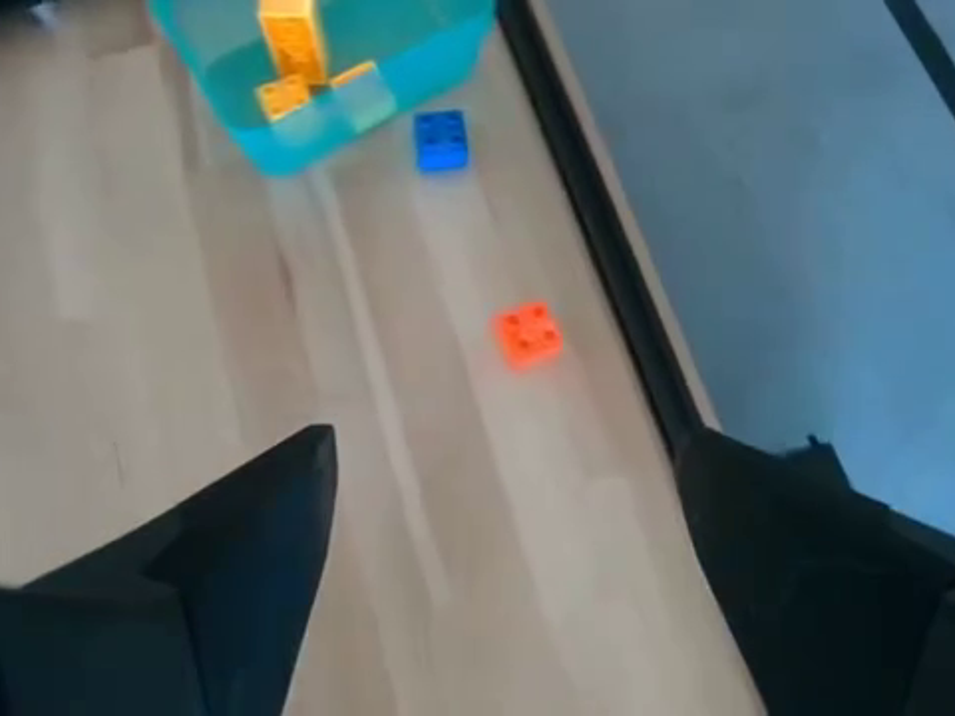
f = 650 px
Input: In your own frame, how far and which ways do you need to move to touch the small blue studded plastic brick? Answer in a sentence.
Output: Expressed in the hand's own frame, the displacement to the small blue studded plastic brick is 0.8 centimeters left, 4.9 centimeters up and 34.9 centimeters forward.
Input: Relative to my gripper, is the orange-red block at (530,339) on the left or the right? Answer in a sentence.
Output: Aligning the TCP with the orange-red block at (530,339) requires a shift to the right.
Input: How far forward must the end effector still travel before its fingertips draw level with the orange-red block at (530,339)? Answer in a sentence.
Output: The remaining forward travel before the fingers are even with the orange-red block at (530,339) is 26.6 centimeters.
